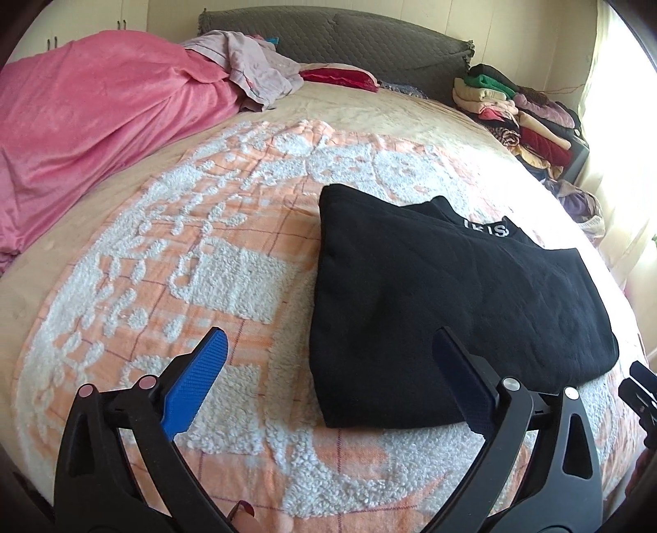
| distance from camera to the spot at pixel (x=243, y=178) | 32cm. |
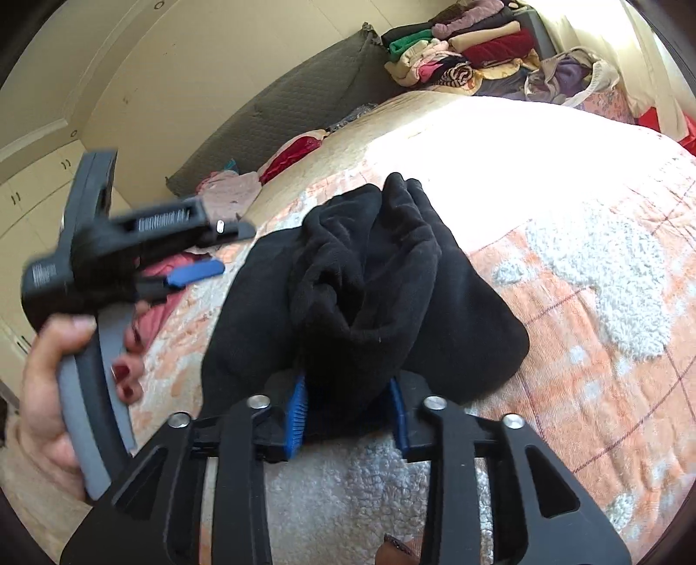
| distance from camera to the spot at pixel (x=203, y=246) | 16cm. |
